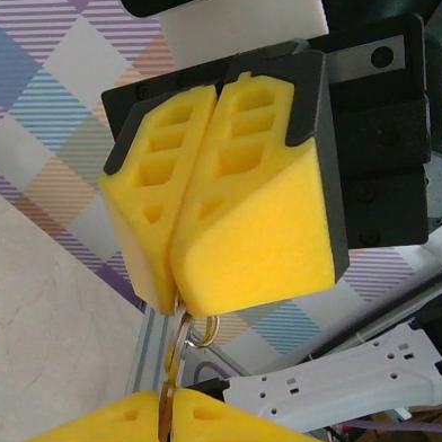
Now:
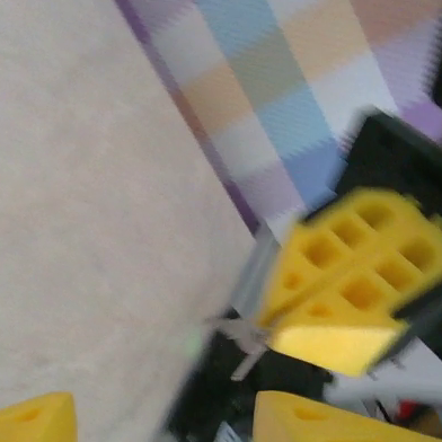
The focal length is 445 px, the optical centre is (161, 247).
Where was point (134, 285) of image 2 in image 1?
[18, 410]
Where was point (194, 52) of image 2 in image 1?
[23, 155]
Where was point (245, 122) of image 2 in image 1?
[94, 205]
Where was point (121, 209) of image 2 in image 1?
out of view
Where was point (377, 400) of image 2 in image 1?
hidden
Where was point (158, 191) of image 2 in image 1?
[21, 300]
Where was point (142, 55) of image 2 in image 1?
out of view
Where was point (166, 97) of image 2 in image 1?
[6, 205]
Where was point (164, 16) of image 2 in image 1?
out of view
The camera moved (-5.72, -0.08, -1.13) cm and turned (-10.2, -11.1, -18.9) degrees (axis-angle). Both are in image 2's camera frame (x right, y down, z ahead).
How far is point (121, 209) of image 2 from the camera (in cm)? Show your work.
Same point in image 1: out of view, so can't triangulate
Estimated depth ~ 50.7 cm
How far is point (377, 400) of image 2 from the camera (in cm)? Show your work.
Same point in image 1: hidden, so can't triangulate
Estimated depth ~ 42.3 cm
